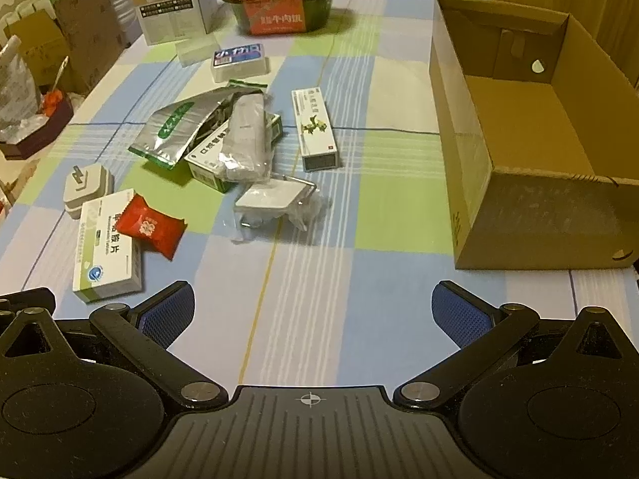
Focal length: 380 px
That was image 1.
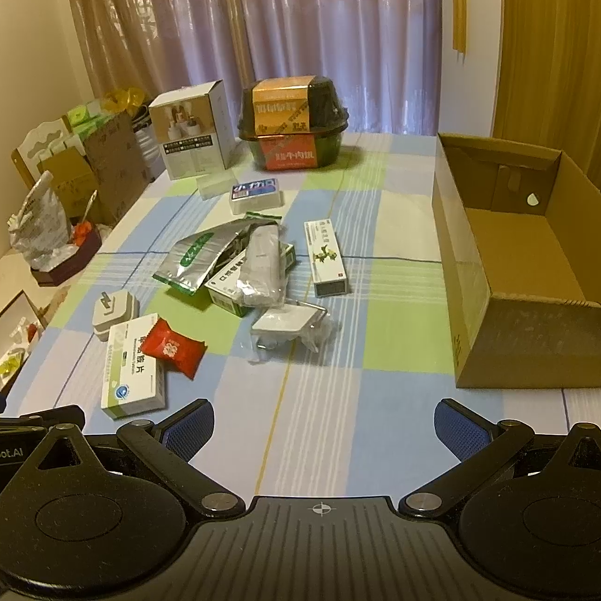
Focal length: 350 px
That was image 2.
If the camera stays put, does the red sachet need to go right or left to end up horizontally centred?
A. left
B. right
B
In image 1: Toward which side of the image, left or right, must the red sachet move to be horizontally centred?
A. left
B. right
B
